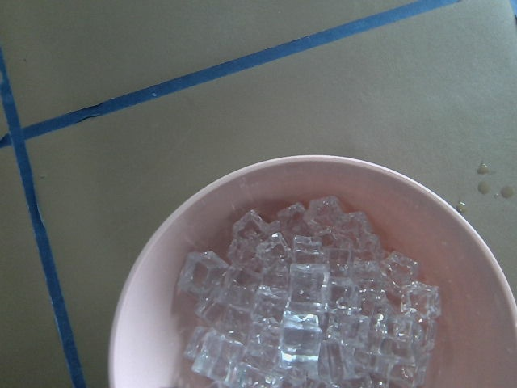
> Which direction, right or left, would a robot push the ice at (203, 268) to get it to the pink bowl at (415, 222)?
right
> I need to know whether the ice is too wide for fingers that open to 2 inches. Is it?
no
